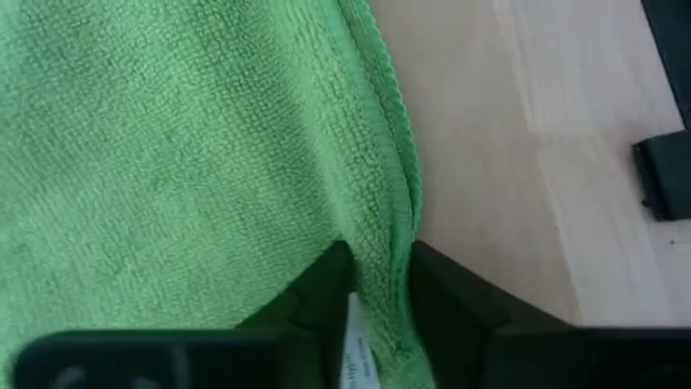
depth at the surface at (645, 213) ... 0.099 metres
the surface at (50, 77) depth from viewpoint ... 0.120 metres
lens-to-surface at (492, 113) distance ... 0.107 metres
